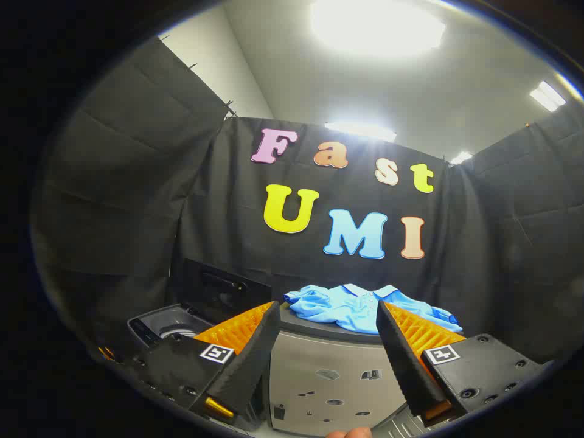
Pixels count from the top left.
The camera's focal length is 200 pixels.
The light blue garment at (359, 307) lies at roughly 0.39m from the camera.
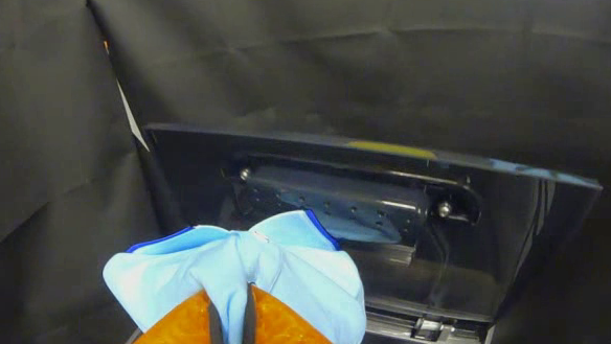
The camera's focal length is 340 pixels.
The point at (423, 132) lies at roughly 0.74m from the camera.
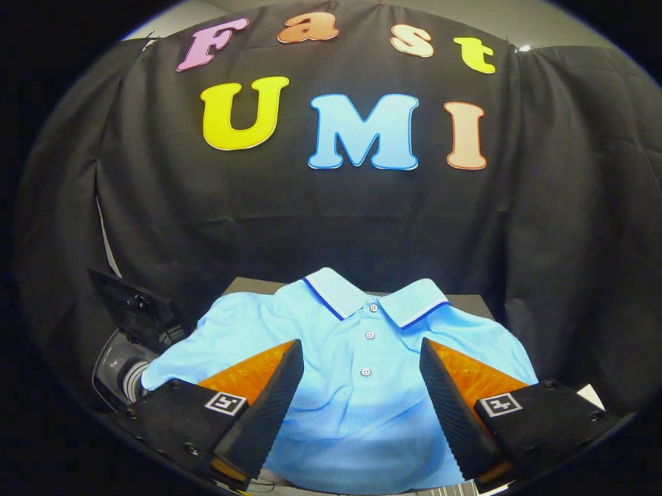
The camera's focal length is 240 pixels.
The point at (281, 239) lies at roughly 0.84m from the camera.
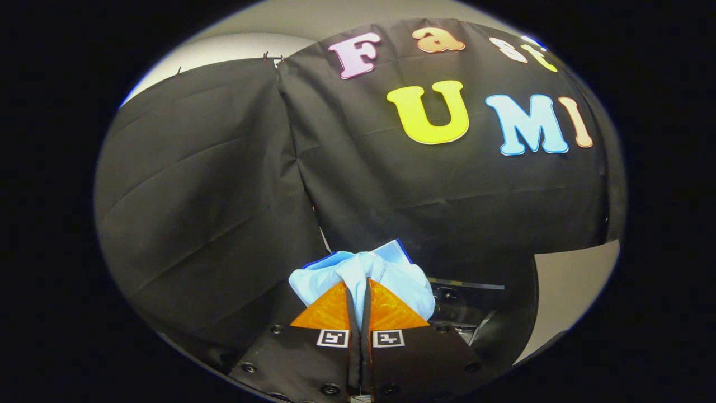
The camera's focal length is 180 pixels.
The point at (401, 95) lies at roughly 0.62m from the camera.
